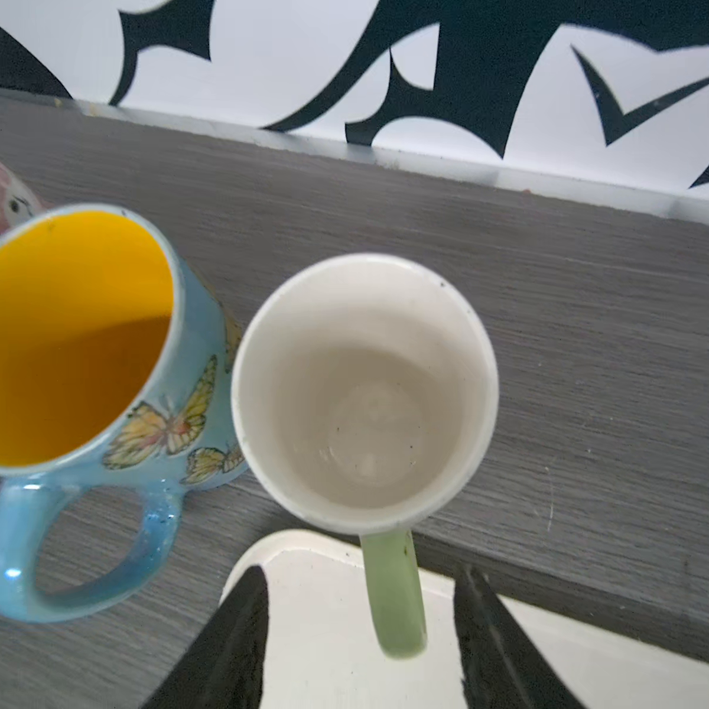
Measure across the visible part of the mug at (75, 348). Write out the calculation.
Real span: about 14.2 cm
Opposite edges: (36, 218), (146, 581)
Apparent span = sqrt((146 - 36)^2 + (581 - 218)^2) = 379 px
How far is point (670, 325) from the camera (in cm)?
22.7
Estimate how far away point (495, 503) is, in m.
0.205
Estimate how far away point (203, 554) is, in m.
0.210
